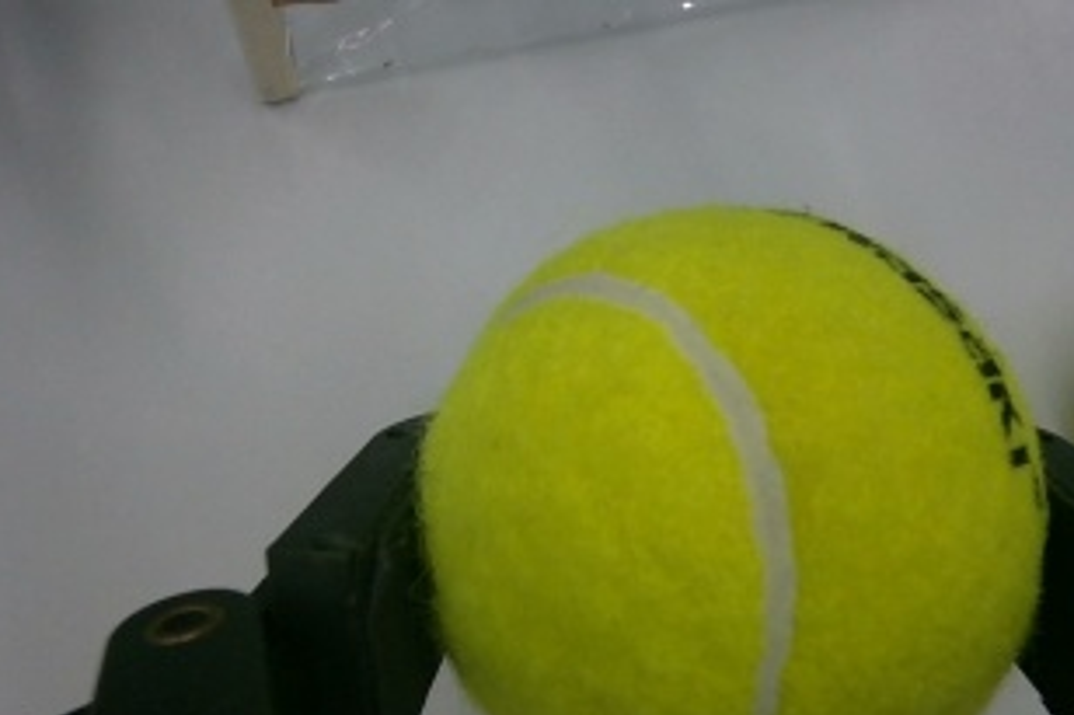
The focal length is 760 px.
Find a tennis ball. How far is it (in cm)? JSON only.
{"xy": [734, 490], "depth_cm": 5.9}
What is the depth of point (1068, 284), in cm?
20.8
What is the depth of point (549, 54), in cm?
21.9
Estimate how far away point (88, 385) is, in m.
0.181
